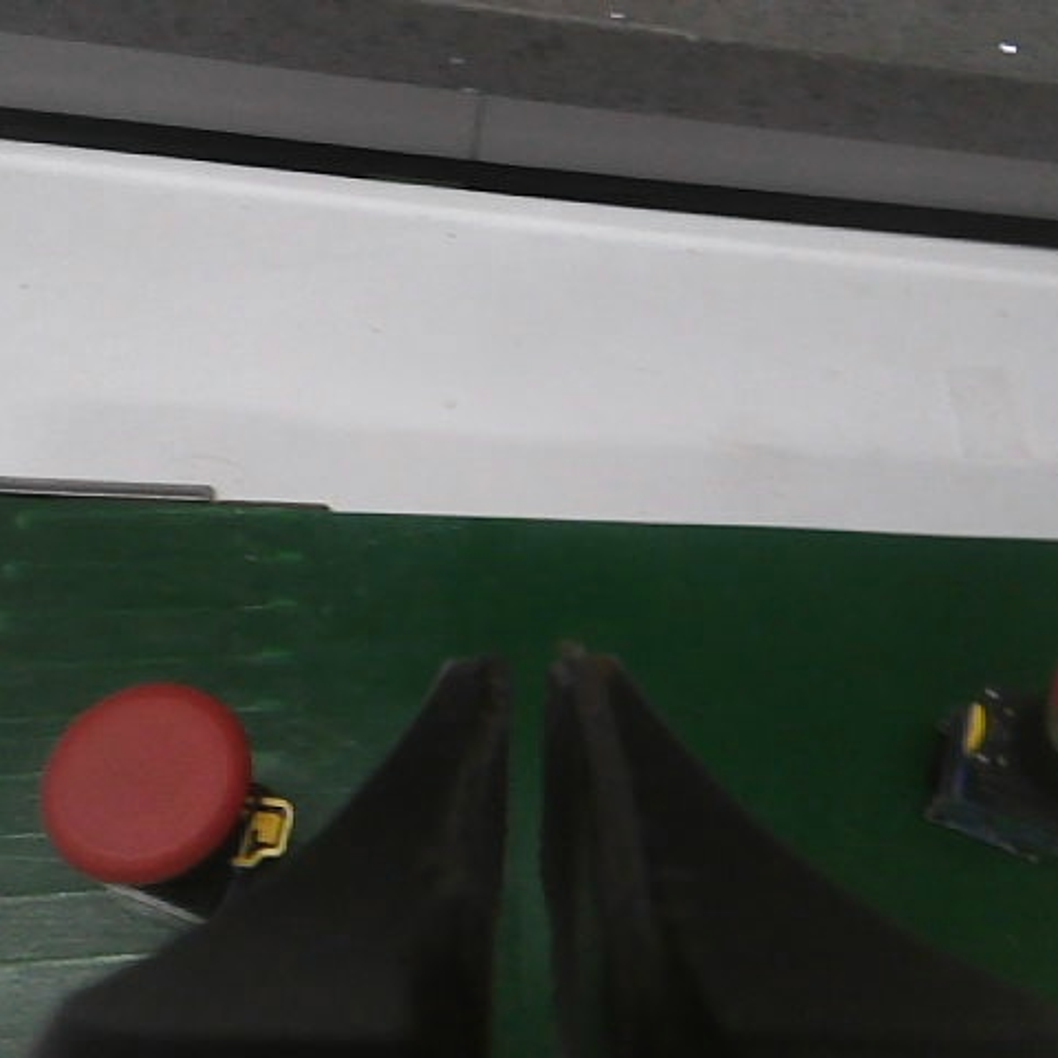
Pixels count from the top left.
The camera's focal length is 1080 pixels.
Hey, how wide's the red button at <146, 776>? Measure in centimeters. 3.8 cm.
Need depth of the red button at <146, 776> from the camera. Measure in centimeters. 20.7 cm.
